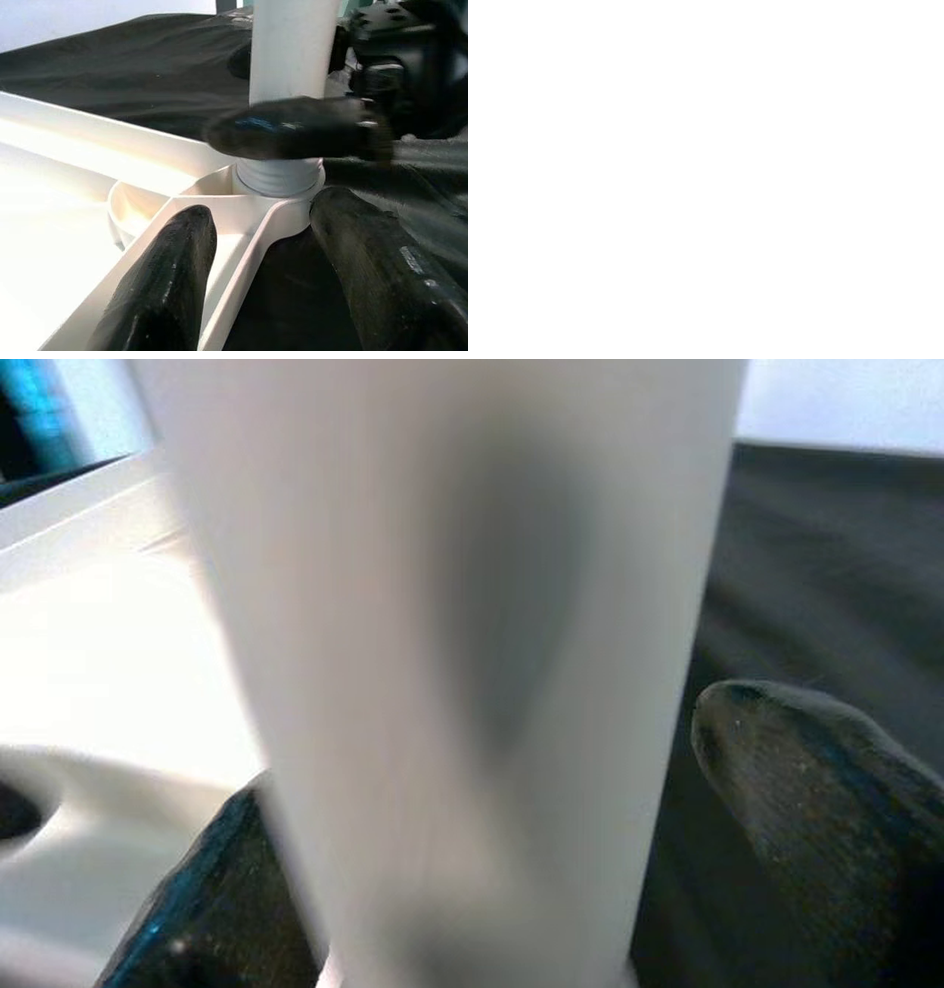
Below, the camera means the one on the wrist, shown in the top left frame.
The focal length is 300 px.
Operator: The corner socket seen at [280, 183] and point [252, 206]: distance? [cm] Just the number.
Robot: 2.0
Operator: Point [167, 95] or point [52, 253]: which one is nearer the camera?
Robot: point [52, 253]
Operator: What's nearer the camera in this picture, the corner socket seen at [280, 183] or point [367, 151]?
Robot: point [367, 151]
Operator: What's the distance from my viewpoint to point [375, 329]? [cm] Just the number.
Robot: 6.4
